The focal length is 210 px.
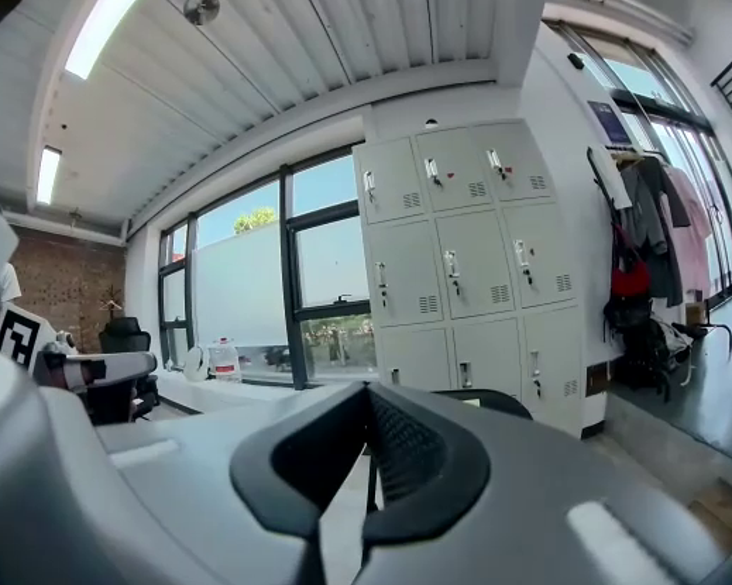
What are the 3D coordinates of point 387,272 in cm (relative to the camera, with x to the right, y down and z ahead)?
(8.7, -8.1, 86.9)

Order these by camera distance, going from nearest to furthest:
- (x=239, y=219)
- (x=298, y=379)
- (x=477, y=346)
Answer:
1. (x=477, y=346)
2. (x=298, y=379)
3. (x=239, y=219)

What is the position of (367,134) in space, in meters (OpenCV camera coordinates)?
(0.006, -1.228, 1.415)

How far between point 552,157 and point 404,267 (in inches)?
54.89

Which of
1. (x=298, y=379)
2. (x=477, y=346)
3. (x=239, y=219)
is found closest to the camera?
(x=477, y=346)

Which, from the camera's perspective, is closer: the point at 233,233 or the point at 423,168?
the point at 423,168

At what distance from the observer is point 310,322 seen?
1837 millimetres

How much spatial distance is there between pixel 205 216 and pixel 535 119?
12.183ft

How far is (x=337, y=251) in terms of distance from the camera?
1.76 m

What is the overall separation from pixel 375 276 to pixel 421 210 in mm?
340

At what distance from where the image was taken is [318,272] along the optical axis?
1.82 meters

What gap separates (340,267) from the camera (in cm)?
175.5

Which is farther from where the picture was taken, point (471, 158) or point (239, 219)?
point (239, 219)

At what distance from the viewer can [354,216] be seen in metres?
1.73

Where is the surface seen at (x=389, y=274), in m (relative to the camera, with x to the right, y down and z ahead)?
(0.098, -0.075, 0.865)

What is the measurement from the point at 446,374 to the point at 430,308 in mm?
273

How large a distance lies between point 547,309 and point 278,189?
2.41 meters

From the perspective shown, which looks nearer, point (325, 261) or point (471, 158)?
point (471, 158)

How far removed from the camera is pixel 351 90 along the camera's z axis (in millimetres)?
1361

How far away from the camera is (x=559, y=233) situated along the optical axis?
680 millimetres

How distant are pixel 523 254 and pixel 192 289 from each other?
3.27m

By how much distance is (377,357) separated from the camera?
2.835 ft

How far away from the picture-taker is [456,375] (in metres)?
0.78
